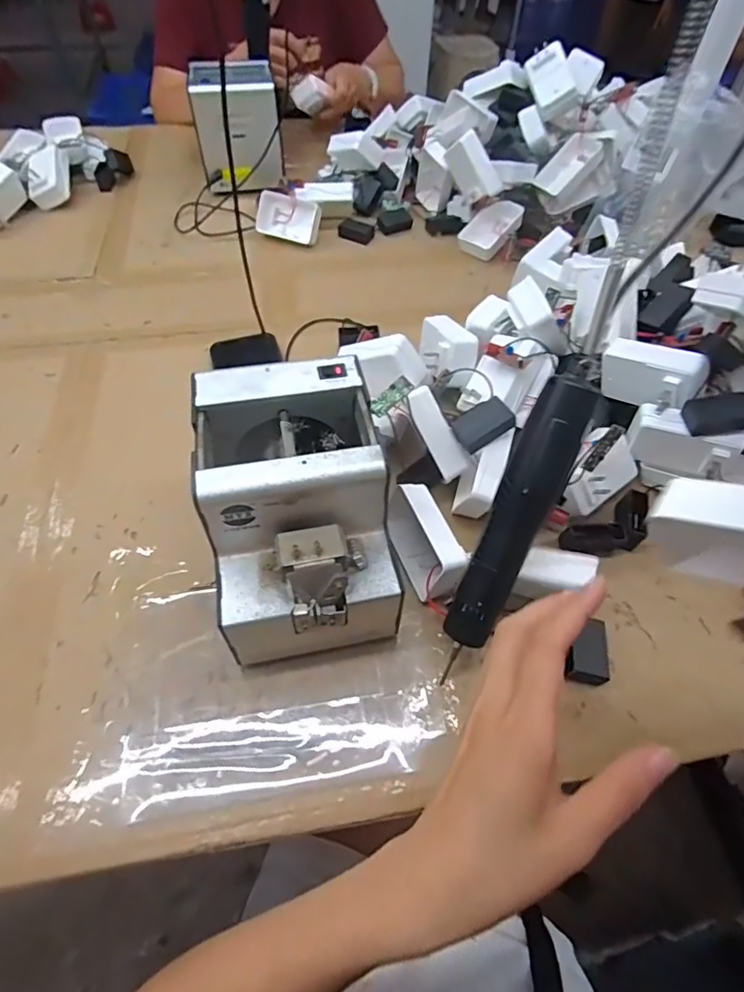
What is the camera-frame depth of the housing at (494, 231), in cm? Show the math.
Edges: (515, 203), (467, 254)
Physical size across the line of sight: about 10.1 cm
Size in the image = sqrt((515 - 467)^2 + (254 - 203)^2) = 70 px
Focal length: about 520 px
Depth = focal length * physical size / size in the image = 520 * 10.1 / 70 = 75.0 cm
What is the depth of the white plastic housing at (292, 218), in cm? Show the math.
Edges: (257, 210), (319, 227)
Physical size across the line of sight: about 9.4 cm
Size in the image = sqrt((319 - 257)^2 + (227 - 210)^2) = 64 px
Depth = focal length * physical size / size in the image = 520 * 9.4 / 64 = 76.4 cm
